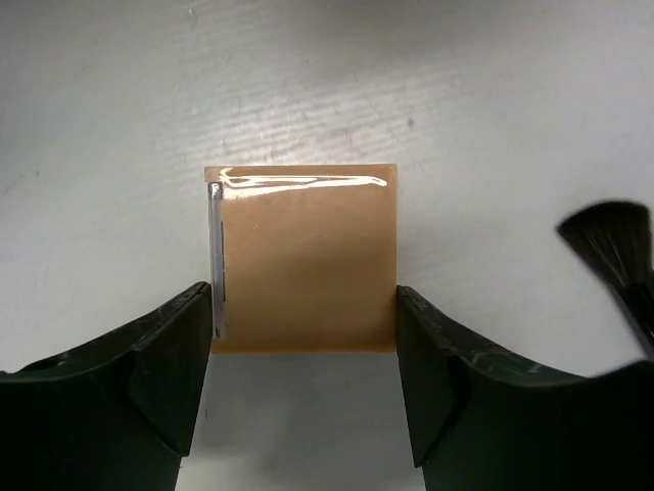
Q1. how much further does the gripper need to advance to be level with the brush
A1. about 1.7 centimetres

Q2. Is the gripper currently to the right of the brush, so that it must move left? Return a boolean.
A2. false

